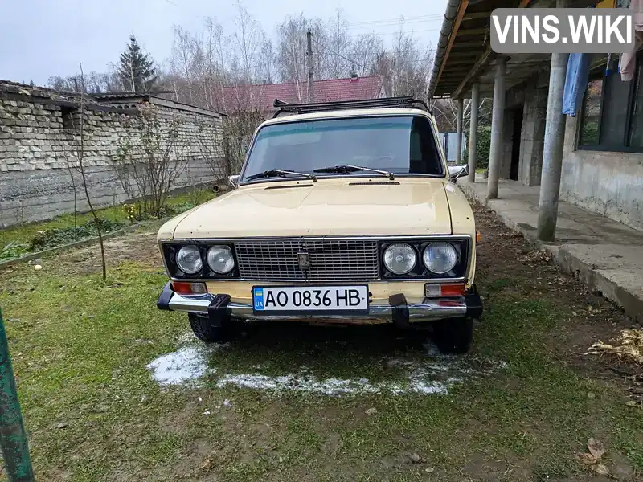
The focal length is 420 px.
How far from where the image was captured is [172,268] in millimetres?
2709

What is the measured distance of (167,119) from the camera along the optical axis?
1376cm

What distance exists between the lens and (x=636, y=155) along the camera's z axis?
571cm

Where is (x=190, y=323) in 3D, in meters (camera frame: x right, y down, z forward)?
(-1.07, 0.67, 3.46)

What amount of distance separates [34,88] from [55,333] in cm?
718

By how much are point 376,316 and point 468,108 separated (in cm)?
2607

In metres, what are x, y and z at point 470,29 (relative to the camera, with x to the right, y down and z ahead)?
(2.44, -3.47, 6.94)

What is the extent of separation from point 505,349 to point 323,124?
233 centimetres

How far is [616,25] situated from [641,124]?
1915mm

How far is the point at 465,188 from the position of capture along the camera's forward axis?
12430 millimetres

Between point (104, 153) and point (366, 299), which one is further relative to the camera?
point (104, 153)

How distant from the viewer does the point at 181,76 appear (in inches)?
1284

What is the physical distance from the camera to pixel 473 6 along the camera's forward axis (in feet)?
19.4

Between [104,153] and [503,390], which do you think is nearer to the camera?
[503,390]

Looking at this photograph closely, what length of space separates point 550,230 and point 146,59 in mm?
42888

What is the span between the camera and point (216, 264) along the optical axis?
2646 mm

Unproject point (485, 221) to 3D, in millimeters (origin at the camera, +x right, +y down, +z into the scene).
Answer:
(3012, -361, 7762)

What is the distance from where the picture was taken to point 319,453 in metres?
2.12

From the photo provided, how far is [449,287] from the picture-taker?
245 centimetres

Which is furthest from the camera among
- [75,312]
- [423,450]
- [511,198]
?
[511,198]

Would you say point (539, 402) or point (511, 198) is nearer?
point (539, 402)

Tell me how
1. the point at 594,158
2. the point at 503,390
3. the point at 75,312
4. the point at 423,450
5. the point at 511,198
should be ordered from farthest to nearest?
the point at 511,198, the point at 594,158, the point at 75,312, the point at 503,390, the point at 423,450

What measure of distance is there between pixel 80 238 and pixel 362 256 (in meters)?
6.55
